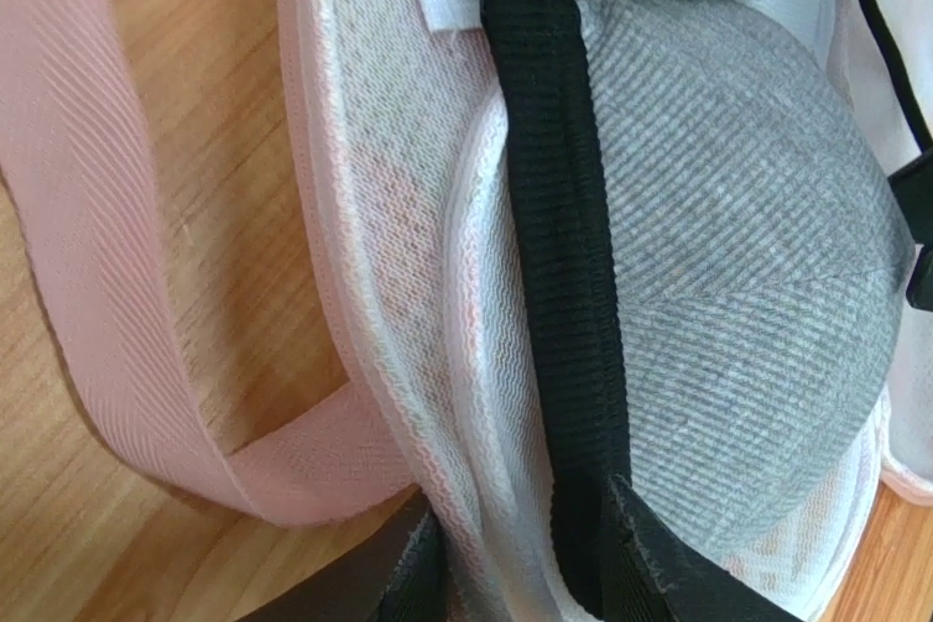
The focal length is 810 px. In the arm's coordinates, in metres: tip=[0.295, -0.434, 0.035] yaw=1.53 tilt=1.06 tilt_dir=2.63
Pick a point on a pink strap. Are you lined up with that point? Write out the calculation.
Pink strap: pixel (318, 470)
Spot straight below the gripper: (526, 498)
Error right in the image ≈ -0.035 m
Error up in the image ≈ 0.006 m
Image right, in the arm's axes = (cos(yaw), sin(yaw)) = (cos(1.53), sin(1.53)) = (0.041, 0.999)
Image up, in the arm's axes = (-sin(yaw), cos(yaw)) = (-0.999, 0.041)
Move = error right · image right + error up · image up = -0.035 · (0.041, 0.999) + 0.006 · (-0.999, 0.041) = (-0.007, -0.035) m
Target = tip + move = (0.295, -0.434) + (-0.007, -0.035) = (0.288, -0.469) m
Length of the move = √((-0.007)² + (-0.035)²) = 0.036 m
Lined up (within 0.02 m)? 0.036 ≥ 0.02, so no
